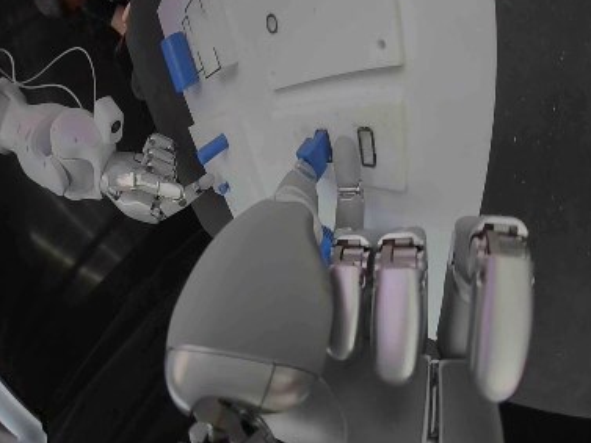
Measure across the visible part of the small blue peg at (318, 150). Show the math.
Real size ≈ 2.3 cm
Edge pixels: (307, 138), (329, 163)
Size in pixels = √((329 − 307)² + (163 − 138)²) = 33 px
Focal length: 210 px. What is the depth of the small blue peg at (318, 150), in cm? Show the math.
Depth = focal length × real size / size in pixels = 210 × 2.3 / 33 = 14.6 cm
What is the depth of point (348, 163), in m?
0.148
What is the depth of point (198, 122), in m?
0.301
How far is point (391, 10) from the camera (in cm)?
8.9
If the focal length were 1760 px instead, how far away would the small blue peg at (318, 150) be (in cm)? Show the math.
Depth = focal length × real size / size in pixels = 1760 × 2.3 / 33 = 122.7 cm
